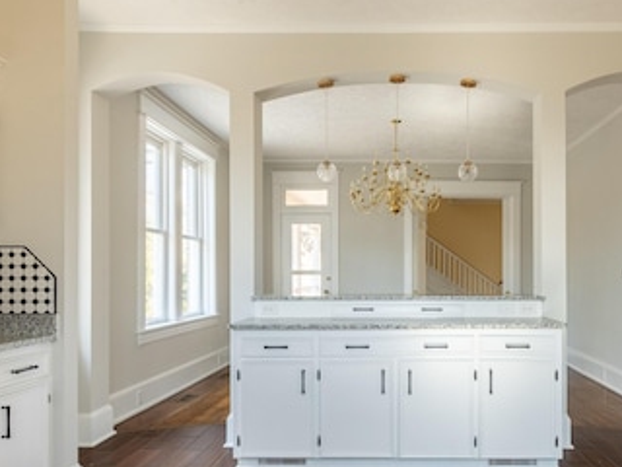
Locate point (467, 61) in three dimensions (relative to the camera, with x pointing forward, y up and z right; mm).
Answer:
(3786, 1229, 1149)

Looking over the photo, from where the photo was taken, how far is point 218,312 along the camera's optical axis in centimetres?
708

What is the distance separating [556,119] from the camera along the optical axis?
3673 millimetres

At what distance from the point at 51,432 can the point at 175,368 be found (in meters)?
2.91

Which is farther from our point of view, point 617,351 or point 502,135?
point 502,135

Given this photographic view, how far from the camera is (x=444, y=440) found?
10.4ft

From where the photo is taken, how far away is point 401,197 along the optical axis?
597 centimetres

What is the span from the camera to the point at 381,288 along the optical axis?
26.2 feet

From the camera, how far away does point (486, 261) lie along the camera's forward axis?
38.2 feet

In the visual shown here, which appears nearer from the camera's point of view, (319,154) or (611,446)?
(611,446)

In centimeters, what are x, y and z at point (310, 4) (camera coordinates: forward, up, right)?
(371, 150, 3)

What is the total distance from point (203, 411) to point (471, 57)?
3.78 m

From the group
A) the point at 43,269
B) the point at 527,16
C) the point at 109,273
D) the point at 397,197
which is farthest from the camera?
the point at 397,197

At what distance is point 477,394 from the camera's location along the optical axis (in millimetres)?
3162

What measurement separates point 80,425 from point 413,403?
250 centimetres

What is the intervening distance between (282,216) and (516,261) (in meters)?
3.68

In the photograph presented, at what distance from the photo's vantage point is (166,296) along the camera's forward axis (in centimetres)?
590

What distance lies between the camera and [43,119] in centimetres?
307

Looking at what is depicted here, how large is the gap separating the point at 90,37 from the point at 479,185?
18.0 ft

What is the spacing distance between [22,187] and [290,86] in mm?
1896

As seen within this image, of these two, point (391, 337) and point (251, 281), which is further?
point (251, 281)

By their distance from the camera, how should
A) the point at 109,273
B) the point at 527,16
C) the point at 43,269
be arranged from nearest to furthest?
1. the point at 43,269
2. the point at 527,16
3. the point at 109,273

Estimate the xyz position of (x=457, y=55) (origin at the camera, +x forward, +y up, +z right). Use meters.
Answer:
(3.80, 1.27, 1.08)
